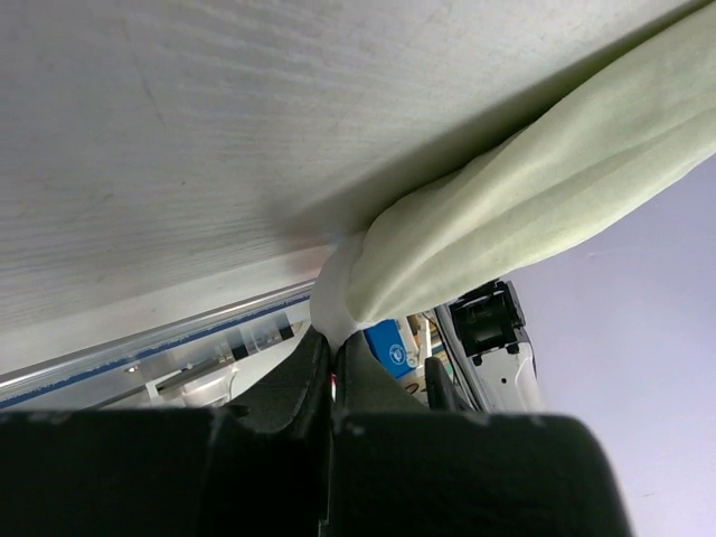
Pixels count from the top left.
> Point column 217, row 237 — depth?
0.108 meters.
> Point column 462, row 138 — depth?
0.112 meters.
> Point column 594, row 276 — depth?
0.764 meters.
